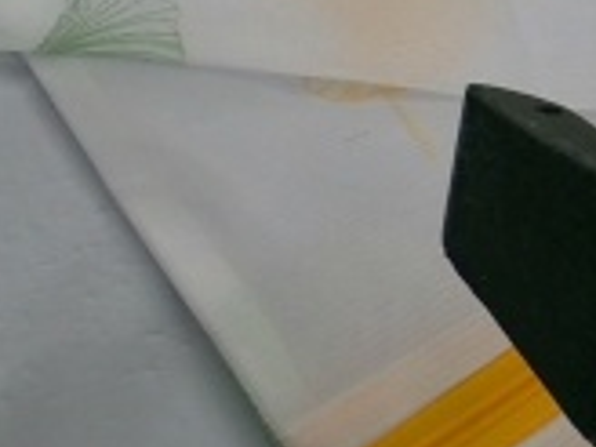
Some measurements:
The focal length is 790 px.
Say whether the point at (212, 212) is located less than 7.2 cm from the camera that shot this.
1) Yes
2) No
2
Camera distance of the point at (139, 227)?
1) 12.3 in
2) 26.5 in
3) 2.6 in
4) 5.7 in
4
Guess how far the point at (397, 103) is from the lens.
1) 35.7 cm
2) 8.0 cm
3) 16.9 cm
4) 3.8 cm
3
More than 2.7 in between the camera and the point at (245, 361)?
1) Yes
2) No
1
